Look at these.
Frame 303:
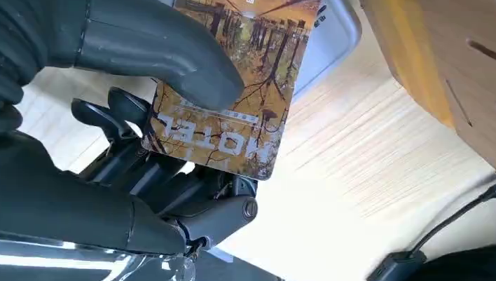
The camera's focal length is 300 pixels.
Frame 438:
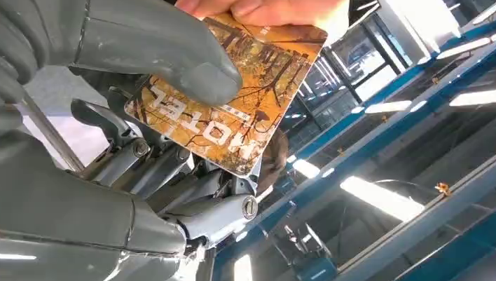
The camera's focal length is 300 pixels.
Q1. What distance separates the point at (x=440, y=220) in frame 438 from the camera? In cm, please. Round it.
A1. The distance from the camera to the point at (x=440, y=220) in frame 438 is 237cm.

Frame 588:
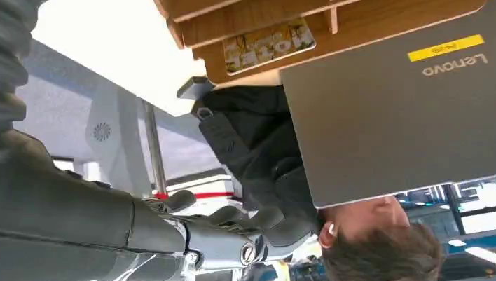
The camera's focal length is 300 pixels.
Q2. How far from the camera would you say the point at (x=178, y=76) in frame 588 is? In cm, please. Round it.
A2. In camera coordinates, the point at (x=178, y=76) in frame 588 has a depth of 52cm.

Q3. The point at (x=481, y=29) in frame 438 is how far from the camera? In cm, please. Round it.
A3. From where the picture was taken, the point at (x=481, y=29) in frame 438 is about 495cm away.

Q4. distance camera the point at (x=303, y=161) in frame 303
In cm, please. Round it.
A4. The point at (x=303, y=161) in frame 303 has a depth from the camera of 26cm.

